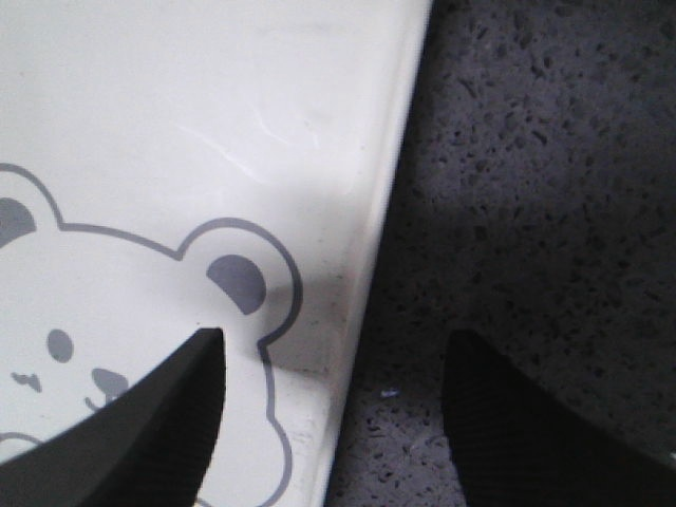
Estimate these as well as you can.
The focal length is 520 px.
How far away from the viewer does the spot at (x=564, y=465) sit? 6.8 cm
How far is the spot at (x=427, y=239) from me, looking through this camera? 12.4 cm
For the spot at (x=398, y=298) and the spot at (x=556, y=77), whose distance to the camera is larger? The spot at (x=398, y=298)
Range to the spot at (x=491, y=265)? 12.1 cm
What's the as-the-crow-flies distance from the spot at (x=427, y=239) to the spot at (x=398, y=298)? 1.7 cm
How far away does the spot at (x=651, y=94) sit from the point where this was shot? 10.4 cm
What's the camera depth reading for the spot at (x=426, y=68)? 11.4 cm
